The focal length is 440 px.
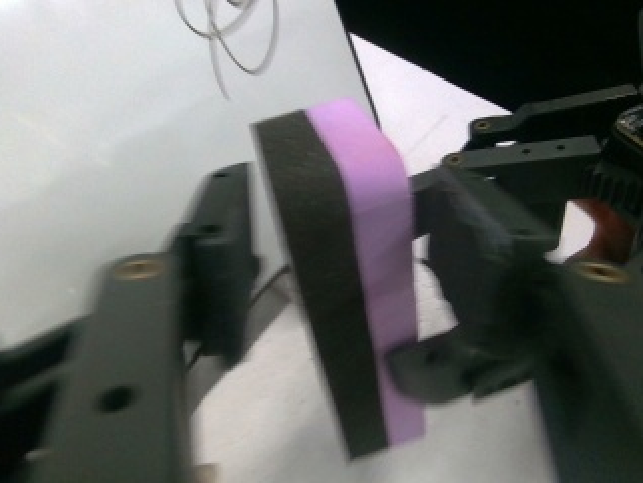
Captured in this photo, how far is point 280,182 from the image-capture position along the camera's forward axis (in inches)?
3.74

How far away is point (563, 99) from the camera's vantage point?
0.161 m

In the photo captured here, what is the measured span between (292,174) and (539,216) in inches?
4.29

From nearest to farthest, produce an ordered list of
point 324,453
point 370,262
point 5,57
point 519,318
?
point 519,318, point 370,262, point 5,57, point 324,453

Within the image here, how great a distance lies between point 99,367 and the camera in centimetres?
5.4

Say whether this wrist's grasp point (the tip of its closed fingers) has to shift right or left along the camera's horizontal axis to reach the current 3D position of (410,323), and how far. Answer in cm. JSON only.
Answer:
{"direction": "right", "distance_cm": 2.1}

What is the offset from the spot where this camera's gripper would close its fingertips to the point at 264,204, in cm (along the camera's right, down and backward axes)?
(-3.1, -1.3, -10.1)

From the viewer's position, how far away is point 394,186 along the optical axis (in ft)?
0.316

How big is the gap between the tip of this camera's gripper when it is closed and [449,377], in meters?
0.051

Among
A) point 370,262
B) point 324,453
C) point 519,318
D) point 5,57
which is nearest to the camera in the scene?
point 519,318

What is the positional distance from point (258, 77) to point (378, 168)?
13.6 centimetres

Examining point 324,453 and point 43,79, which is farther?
point 324,453

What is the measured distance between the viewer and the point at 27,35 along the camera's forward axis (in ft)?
0.454

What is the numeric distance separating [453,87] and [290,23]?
25.9 centimetres

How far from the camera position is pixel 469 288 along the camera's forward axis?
0.272ft

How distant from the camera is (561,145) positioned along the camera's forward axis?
5.87 inches

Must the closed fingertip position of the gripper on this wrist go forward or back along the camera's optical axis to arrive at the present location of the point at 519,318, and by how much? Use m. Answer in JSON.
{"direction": "back", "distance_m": 0.029}

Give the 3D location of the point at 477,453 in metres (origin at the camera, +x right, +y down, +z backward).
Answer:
(0.075, 0.103, -0.211)

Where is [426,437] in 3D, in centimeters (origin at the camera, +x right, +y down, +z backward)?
(5.1, 9.5, -21.1)

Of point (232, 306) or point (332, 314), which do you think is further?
point (332, 314)

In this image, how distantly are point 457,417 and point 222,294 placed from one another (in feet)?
0.600

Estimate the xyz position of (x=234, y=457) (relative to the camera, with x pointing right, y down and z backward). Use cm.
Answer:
(-3.8, 9.4, -18.8)

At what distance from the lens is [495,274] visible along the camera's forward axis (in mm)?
75

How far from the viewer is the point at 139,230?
16.5cm

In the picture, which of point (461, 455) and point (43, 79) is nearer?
point (43, 79)

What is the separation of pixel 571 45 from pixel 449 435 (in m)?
0.766

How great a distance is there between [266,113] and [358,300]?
0.137 m
